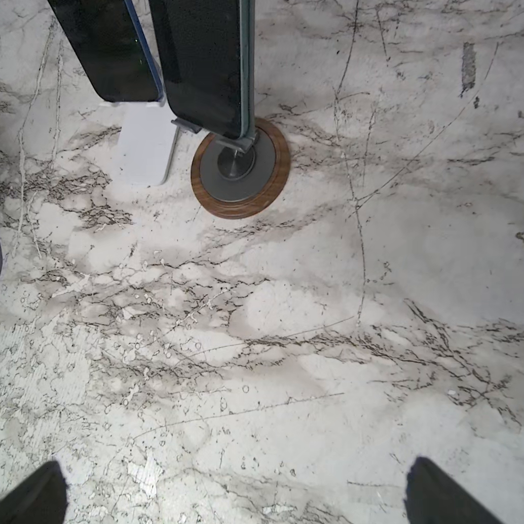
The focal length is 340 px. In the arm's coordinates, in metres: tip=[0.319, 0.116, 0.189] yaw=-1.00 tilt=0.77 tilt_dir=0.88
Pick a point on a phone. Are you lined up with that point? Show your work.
Phone: pixel (100, 23)
Where the gripper would land, going straight down: (293, 419)
Offset right in the picture ≈ -0.122 m
Offset up in the picture ≈ 0.278 m
Picture right, in the arm's axes = (cos(yaw), sin(yaw)) = (cos(-1.00), sin(-1.00)) = (0.540, -0.841)
Picture up, in the arm's axes = (-sin(yaw), cos(yaw)) = (0.841, 0.540)
Move = offset right × picture right + offset up × picture up = -0.122 × (0.540, -0.841) + 0.278 × (0.841, 0.540) = (0.168, 0.253) m
Target = tip + move = (0.319, 0.116) + (0.168, 0.253) = (0.487, 0.369) m
Distance to move = √(0.168² + 0.253²) = 0.304 m
Lined up (within 0.02 m)? 0.304 ≥ 0.02, so no
